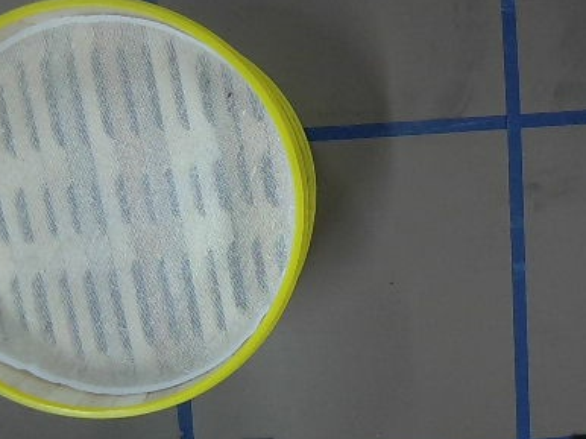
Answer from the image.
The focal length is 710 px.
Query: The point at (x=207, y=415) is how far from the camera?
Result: Looks like 20.5 inches.
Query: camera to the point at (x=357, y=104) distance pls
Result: 19.1 inches.
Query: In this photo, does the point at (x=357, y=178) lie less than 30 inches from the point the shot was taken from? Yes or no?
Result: yes
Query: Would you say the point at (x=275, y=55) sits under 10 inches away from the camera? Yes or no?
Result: no
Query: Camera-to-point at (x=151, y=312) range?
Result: Roughly 16.7 inches.
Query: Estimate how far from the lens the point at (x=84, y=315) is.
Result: It's roughly 16.8 inches from the lens.
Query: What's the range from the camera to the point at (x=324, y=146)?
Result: It's roughly 19.3 inches from the lens.
